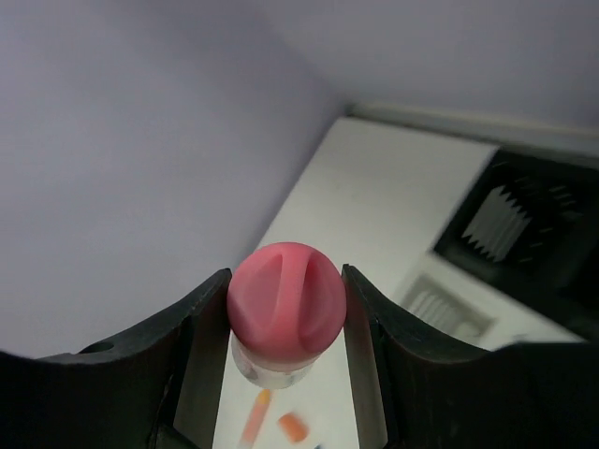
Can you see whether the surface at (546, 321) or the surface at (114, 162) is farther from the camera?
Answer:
the surface at (114, 162)
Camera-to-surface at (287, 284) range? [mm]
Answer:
117 mm
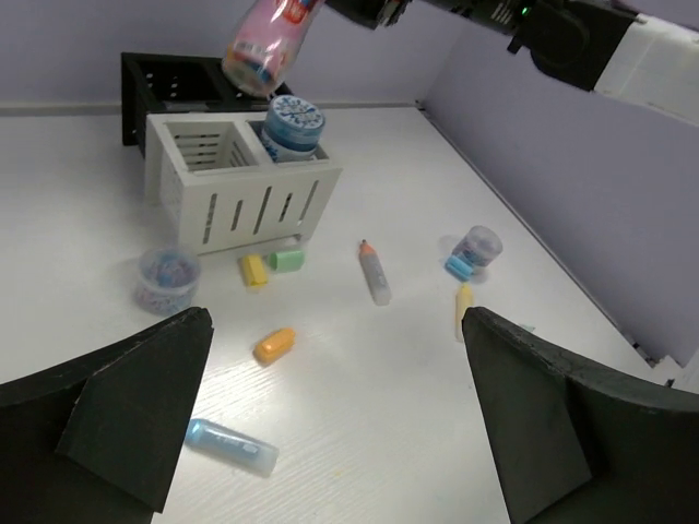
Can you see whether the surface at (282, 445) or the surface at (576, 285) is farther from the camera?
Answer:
the surface at (576, 285)
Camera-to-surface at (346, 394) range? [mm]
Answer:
471 mm
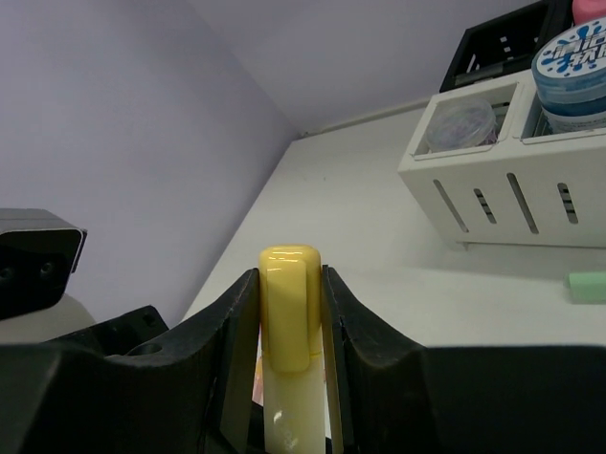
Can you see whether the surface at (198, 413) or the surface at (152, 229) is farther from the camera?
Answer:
the surface at (152, 229)
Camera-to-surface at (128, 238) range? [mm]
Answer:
654 mm
